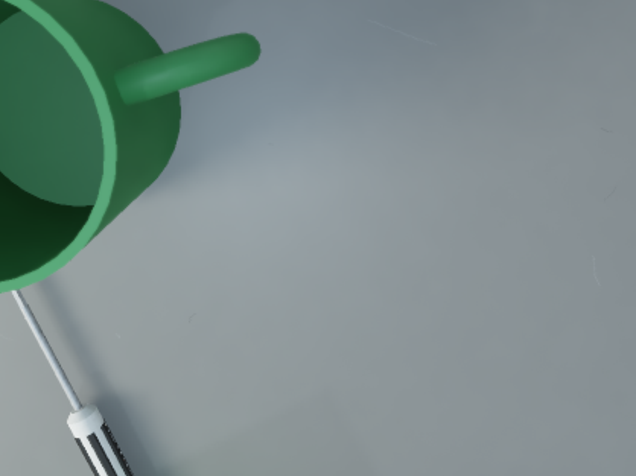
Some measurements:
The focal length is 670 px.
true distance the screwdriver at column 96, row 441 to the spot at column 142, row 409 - 2.2 cm.
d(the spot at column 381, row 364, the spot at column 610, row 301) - 9.8 cm.
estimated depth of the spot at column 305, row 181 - 26.0 cm.
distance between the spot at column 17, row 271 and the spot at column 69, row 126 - 8.6 cm.
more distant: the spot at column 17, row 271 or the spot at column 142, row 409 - The spot at column 142, row 409.
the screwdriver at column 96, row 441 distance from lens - 27.6 cm.
